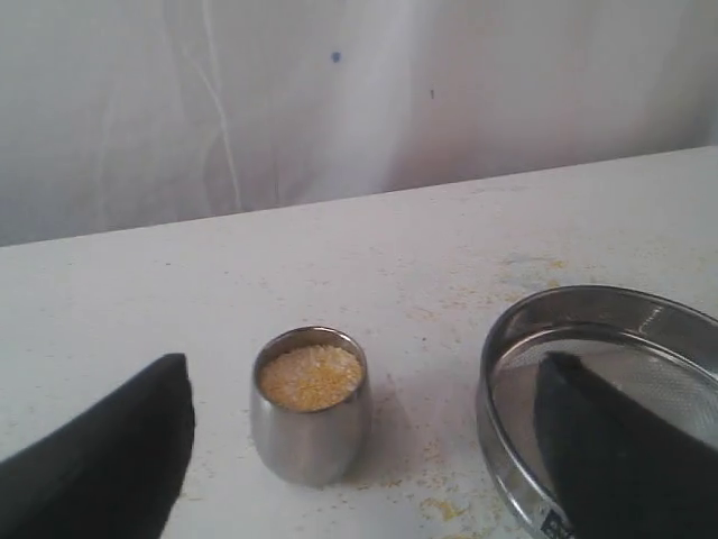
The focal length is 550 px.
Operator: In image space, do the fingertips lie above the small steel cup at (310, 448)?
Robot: Yes
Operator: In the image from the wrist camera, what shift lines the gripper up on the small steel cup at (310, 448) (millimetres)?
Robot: 28 mm left, then 141 mm down
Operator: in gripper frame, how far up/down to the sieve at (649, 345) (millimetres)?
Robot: 146 mm down
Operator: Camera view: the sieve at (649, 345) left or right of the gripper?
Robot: Right
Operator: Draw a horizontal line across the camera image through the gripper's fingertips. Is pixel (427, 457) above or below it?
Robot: Below
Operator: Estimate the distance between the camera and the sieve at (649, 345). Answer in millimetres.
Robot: ~419 mm
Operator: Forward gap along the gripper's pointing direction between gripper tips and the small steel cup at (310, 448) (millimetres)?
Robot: ~147 mm
